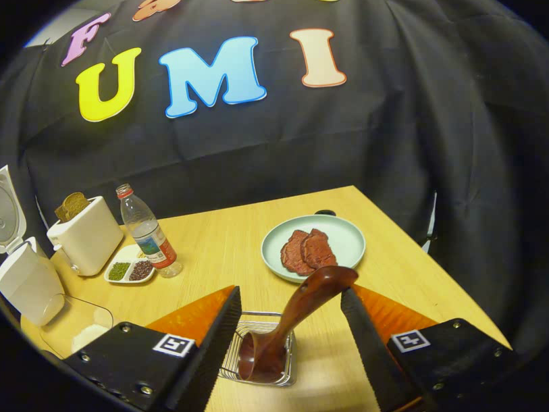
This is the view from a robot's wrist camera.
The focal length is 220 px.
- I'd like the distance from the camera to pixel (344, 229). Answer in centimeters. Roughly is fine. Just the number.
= 43
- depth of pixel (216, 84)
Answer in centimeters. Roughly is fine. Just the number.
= 60
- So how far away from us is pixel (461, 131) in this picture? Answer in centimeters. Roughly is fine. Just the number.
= 44
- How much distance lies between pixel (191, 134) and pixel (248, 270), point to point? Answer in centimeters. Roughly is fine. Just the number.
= 54
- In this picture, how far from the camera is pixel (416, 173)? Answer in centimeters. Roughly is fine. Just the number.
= 65
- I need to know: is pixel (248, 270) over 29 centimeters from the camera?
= yes
